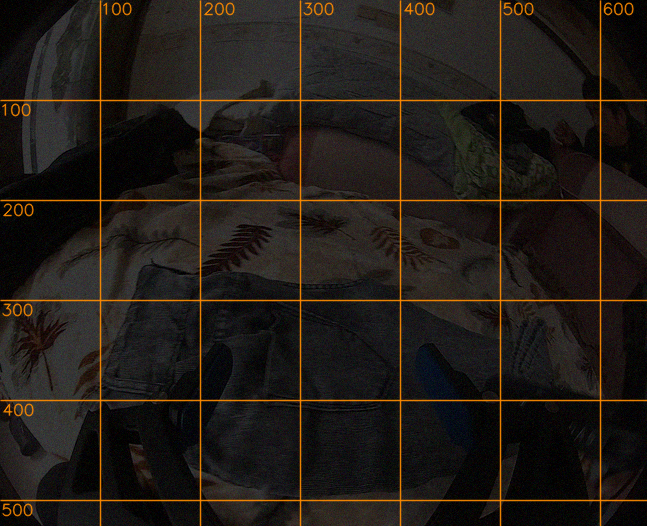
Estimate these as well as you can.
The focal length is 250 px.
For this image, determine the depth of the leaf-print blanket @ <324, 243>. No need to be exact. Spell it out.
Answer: Forty-one centimetres.
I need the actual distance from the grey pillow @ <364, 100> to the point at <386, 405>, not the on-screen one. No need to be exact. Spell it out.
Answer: Seventy-one centimetres.
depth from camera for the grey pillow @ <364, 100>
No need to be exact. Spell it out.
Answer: Fifty-five centimetres.
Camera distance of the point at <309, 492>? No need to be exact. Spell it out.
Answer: Eleven centimetres.
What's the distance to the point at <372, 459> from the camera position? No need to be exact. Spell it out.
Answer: Fourteen centimetres.
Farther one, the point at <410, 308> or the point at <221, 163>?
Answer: The point at <221, 163>.
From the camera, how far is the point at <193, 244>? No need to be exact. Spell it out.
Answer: Thirty-one centimetres.
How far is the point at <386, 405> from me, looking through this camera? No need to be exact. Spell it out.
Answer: Nineteen centimetres.
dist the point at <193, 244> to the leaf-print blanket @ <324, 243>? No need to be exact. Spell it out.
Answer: Twenty-one centimetres.
